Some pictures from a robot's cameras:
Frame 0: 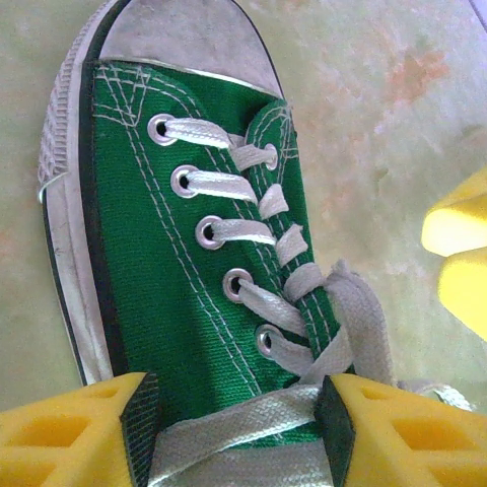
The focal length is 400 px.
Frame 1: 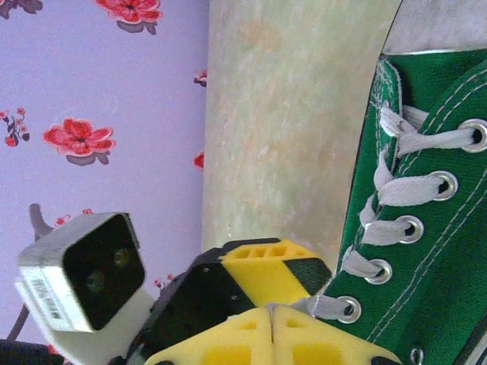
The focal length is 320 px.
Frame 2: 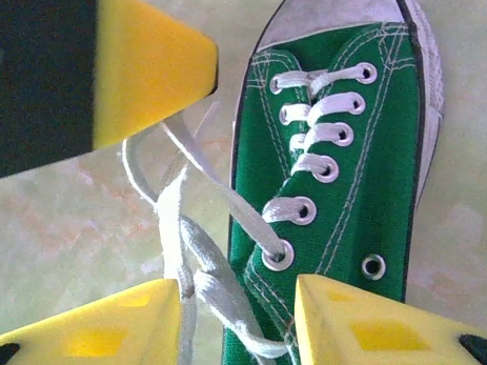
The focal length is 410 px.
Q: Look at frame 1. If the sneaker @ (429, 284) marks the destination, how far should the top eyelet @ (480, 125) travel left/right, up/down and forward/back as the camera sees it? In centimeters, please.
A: Left: 0.5 centimetres, down: 4.8 centimetres and forward: 1.8 centimetres.
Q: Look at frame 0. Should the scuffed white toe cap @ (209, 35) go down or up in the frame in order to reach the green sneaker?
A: Down.
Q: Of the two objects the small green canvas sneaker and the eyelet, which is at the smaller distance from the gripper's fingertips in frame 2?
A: The eyelet.
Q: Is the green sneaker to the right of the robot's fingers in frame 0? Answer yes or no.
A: No.
